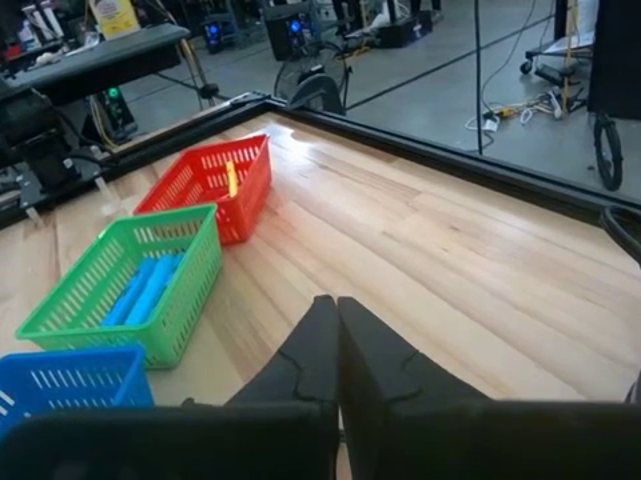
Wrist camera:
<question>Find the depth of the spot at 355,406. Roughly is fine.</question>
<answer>0.08 metres</answer>
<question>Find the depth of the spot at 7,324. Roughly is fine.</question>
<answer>0.41 metres</answer>
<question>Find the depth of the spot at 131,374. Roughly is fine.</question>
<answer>0.23 metres</answer>
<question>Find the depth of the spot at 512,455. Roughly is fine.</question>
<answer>0.04 metres</answer>
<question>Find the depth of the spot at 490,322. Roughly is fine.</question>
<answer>0.28 metres</answer>
